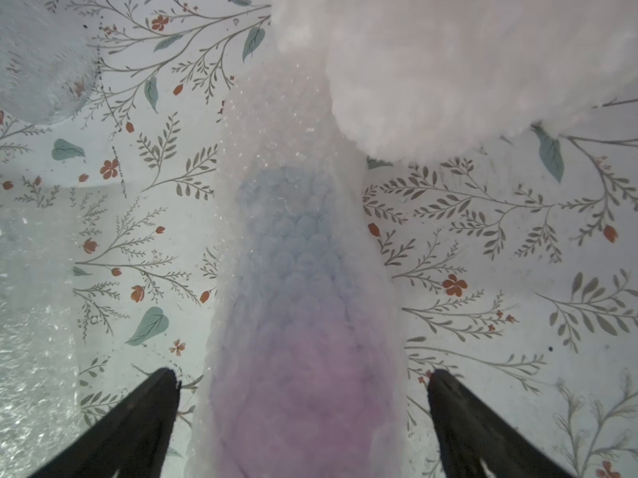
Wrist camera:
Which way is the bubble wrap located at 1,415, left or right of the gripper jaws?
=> Left
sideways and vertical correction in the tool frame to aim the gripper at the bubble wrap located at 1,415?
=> Left: 222 mm; down: 111 mm
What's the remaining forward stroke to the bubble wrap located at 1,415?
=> About 56 mm
